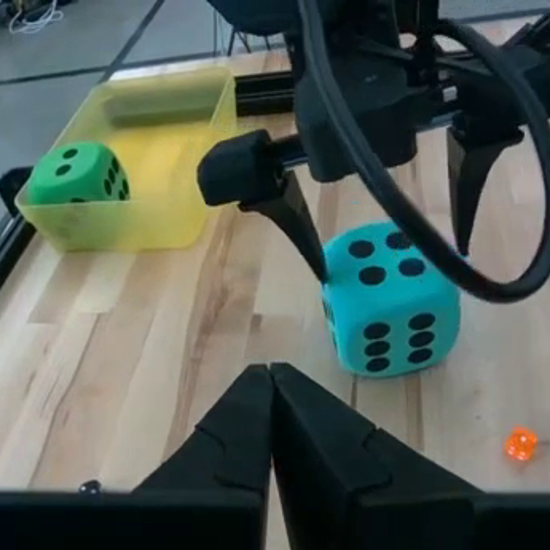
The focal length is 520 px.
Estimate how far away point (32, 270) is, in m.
0.539
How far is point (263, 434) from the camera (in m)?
0.073
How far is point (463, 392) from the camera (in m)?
0.347
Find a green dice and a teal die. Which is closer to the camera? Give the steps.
Green dice: at (78, 174), depth ≈ 49.2 cm
Teal die: at (389, 295), depth ≈ 31.7 cm
Depths: 31.7 < 49.2
Answer: teal die
